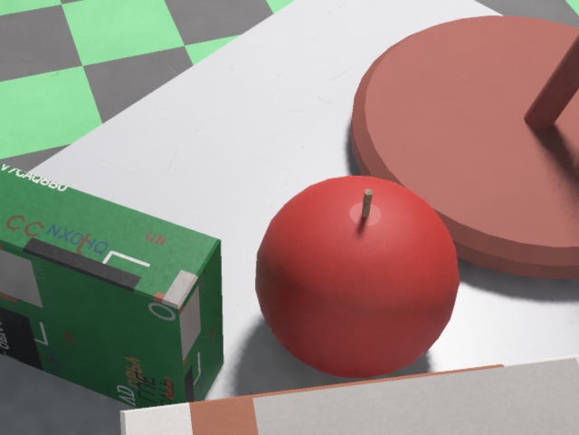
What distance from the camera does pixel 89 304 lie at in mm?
291

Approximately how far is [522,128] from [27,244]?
0.21 meters

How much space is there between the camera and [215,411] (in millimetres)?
154

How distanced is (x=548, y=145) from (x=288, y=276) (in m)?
0.15

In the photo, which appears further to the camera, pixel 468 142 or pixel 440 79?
pixel 440 79

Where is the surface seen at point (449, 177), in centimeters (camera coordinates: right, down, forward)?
(6.3, -1.6, 38.2)

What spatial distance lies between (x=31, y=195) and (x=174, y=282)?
0.185ft

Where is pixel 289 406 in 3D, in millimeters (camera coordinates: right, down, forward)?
(0, 30, 156)

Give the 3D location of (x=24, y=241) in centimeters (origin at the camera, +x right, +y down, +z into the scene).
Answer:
(-7.8, 0.7, 28.6)

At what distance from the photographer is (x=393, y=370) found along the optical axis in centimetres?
31.7

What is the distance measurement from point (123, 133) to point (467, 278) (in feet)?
0.52

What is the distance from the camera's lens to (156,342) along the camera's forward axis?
0.29 metres

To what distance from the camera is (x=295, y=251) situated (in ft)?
1.00

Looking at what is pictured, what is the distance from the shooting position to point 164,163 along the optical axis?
15.97 inches

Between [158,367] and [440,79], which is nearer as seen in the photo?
[158,367]

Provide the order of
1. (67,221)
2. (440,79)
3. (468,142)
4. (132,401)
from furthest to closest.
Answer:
(440,79) → (468,142) → (132,401) → (67,221)

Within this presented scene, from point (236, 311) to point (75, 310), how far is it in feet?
0.25

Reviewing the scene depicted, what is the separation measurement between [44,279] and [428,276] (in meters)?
0.12

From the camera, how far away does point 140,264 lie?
28.2 cm

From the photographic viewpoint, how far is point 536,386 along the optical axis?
0.16m

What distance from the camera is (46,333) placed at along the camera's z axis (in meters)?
0.32

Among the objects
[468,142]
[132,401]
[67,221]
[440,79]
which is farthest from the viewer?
[440,79]

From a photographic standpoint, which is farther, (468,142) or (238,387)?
(468,142)
